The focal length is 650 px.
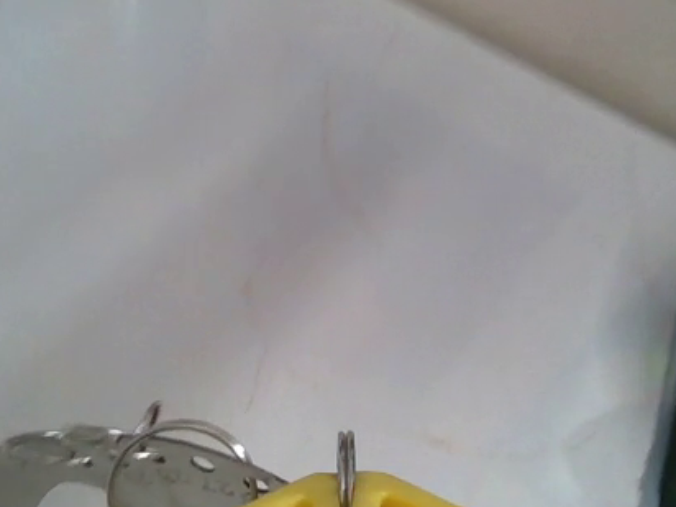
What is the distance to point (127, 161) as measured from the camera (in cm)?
44.3

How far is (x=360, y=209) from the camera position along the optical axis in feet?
1.535

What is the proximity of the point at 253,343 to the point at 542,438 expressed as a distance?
0.593 feet

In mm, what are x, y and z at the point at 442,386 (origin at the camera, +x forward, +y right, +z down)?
(389, 63, 80)

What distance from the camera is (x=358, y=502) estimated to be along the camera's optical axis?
0.262 feet

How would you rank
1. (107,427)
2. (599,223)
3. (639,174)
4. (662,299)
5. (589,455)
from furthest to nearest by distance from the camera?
(639,174) → (599,223) → (662,299) → (589,455) → (107,427)

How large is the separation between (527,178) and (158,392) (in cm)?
35.0

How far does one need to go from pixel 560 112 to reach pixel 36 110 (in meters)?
0.456

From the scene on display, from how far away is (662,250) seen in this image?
524mm

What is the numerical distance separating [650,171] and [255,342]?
16.49 inches

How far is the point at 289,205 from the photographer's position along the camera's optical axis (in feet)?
1.487

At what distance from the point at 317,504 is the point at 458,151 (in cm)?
48.5

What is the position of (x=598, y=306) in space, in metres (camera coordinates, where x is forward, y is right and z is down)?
(0.465, 0.188, 0.038)

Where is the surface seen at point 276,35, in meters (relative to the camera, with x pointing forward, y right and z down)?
(0.584, -0.055, -0.196)

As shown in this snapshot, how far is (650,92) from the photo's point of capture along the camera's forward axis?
637mm

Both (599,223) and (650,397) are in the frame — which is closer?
(650,397)

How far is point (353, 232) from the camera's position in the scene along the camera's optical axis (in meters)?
0.452

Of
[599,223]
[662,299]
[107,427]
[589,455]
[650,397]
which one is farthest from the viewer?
[599,223]

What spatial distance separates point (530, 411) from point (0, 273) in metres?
0.323

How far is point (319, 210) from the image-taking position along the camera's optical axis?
0.458 m

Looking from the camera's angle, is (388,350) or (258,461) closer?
(258,461)

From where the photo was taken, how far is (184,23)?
56.1cm

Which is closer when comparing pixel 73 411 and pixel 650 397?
pixel 73 411
